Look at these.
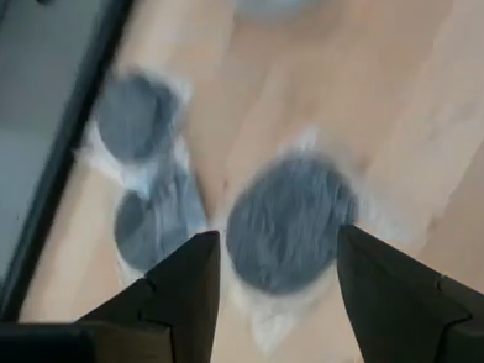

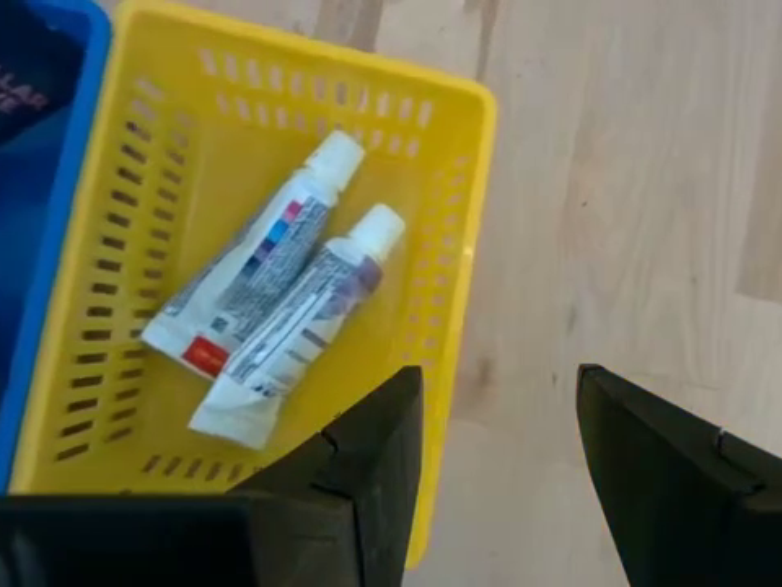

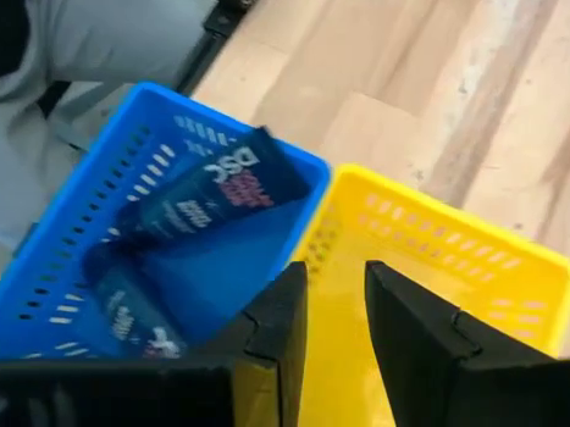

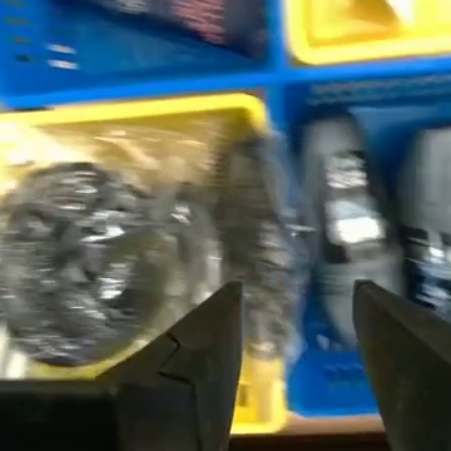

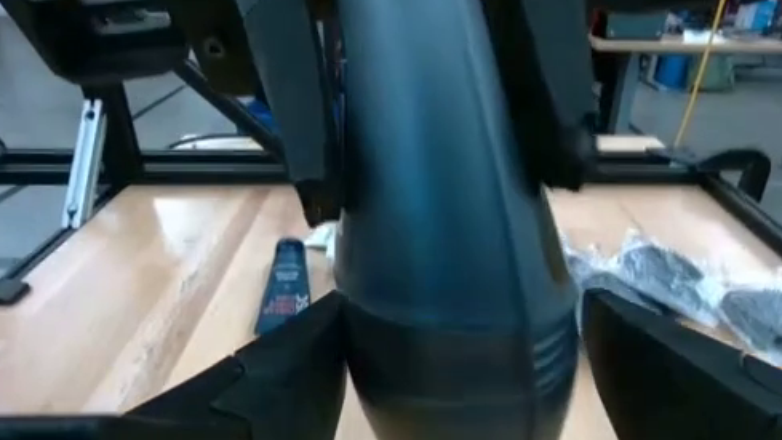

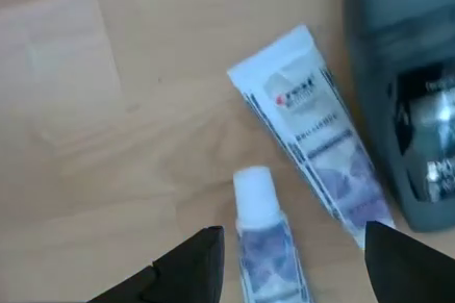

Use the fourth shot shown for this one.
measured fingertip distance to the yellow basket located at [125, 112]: 9.8 cm
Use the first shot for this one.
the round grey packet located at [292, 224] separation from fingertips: 15.0 cm
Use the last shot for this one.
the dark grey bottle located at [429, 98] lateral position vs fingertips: Right 4.4 cm
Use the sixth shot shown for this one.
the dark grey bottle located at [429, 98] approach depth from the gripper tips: 1.4 cm
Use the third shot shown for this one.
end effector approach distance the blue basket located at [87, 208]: 9.3 cm
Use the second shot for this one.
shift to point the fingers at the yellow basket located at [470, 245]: Left 0.4 cm, up 1.4 cm
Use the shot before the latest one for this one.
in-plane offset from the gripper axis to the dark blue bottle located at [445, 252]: Left 0.6 cm, up 2.5 cm
